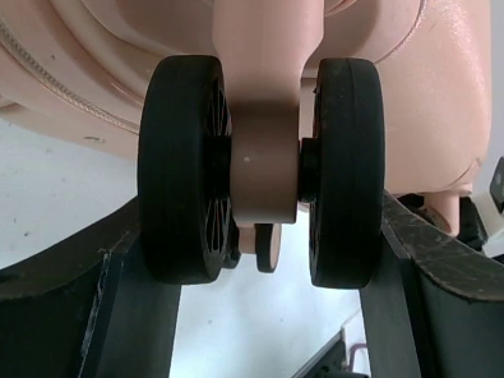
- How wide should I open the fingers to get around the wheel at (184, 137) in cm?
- 2.0 centimeters
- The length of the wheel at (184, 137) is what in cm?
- 4.9 centimeters
